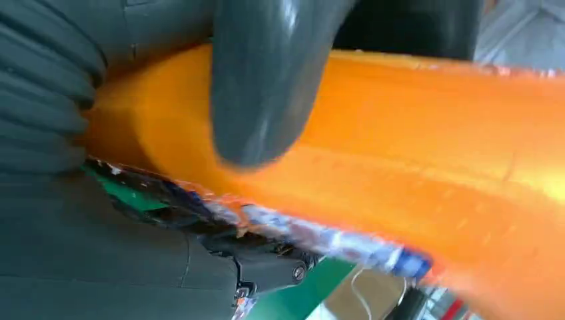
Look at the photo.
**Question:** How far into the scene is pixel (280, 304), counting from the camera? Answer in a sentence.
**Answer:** The camera is separated from pixel (280, 304) by 56.8 cm.

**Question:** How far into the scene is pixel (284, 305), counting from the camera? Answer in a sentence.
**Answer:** The camera is separated from pixel (284, 305) by 57.9 cm.

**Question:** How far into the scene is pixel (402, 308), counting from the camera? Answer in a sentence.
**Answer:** The camera is separated from pixel (402, 308) by 67.7 cm.

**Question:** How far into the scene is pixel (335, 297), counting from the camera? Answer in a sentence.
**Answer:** The camera is separated from pixel (335, 297) by 72.0 cm.

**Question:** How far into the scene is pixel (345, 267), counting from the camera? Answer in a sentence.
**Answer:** The camera is separated from pixel (345, 267) by 65.8 cm.

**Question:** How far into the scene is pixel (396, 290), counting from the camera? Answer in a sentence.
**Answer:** The camera is separated from pixel (396, 290) by 69.7 cm.

